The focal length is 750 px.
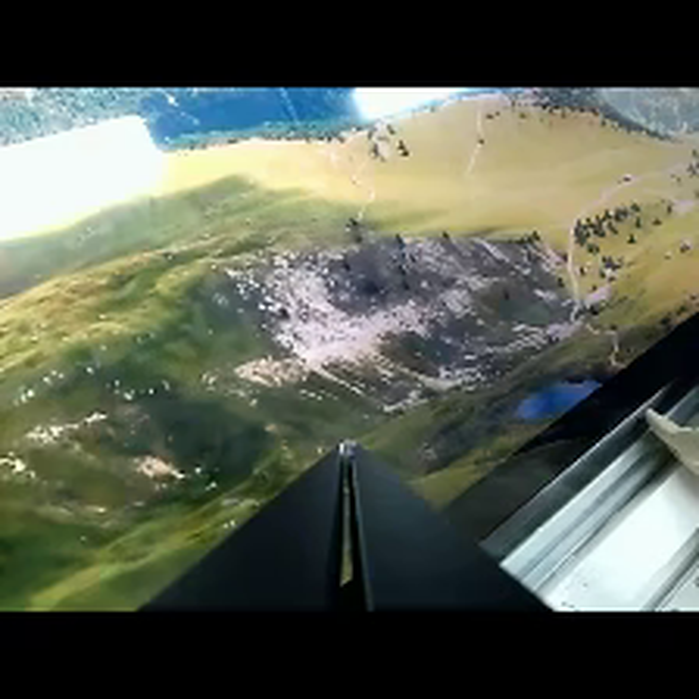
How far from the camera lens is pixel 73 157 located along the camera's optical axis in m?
0.47

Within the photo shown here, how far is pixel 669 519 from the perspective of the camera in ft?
2.24

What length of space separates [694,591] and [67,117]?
631 mm

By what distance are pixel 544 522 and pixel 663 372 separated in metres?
0.22

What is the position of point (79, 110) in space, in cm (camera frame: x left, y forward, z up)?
(15.8, 47.9, 16.1)

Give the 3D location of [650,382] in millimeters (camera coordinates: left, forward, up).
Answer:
(-308, 712, -20)

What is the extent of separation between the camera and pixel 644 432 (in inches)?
27.36

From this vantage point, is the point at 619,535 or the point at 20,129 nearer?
the point at 20,129

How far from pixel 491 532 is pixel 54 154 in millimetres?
414

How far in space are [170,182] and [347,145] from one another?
0.15 m

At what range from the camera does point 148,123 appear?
0.50 meters

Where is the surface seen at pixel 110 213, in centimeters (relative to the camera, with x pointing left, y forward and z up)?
(13.6, 47.2, 9.3)

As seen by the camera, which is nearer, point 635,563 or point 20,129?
point 20,129

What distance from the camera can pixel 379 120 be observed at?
1.965ft

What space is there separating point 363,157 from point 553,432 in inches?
11.00

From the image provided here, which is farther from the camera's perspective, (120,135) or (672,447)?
(672,447)

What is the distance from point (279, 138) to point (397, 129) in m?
0.11

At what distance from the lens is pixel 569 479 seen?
0.64 meters

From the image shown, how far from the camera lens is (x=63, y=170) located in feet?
1.53

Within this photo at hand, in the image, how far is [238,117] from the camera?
53.5 cm

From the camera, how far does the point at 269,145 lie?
1.780ft
